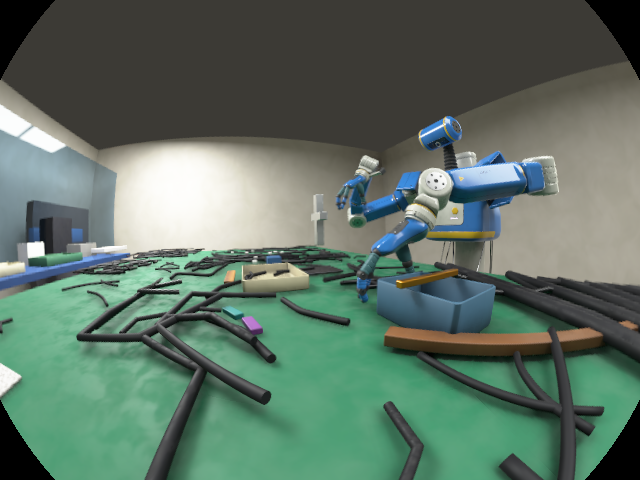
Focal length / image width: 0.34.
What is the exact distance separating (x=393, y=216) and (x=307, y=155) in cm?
204.4

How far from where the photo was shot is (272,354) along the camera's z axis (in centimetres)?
20.1

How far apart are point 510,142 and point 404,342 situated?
300.7cm

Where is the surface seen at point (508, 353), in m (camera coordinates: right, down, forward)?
(0.194, 0.117, 0.139)

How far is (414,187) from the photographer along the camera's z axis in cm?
90.1

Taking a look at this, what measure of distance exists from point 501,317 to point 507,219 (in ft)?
8.698

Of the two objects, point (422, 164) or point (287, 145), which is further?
point (287, 145)

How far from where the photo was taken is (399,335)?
0.210 m

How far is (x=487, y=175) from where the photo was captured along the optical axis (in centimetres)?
32.4

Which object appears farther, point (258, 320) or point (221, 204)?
point (221, 204)

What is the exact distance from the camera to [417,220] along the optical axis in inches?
14.32

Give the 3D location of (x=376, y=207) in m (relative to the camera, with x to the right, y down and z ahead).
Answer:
(0.285, -0.164, 1.053)

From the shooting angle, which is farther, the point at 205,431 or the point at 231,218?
the point at 231,218

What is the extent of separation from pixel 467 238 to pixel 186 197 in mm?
3677

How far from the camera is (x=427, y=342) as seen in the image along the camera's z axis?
7.47 inches

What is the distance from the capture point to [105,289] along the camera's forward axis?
1.236 feet

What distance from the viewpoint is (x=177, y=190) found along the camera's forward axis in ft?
9.711

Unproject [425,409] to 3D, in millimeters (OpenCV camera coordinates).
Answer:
(82, 132, 116)

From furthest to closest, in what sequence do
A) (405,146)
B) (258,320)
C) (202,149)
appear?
(405,146) > (202,149) > (258,320)

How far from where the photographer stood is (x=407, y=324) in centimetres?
26.0

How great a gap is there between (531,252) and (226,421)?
2917 mm

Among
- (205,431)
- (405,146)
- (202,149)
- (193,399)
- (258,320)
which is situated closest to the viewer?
(205,431)

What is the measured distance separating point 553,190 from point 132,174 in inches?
179.76
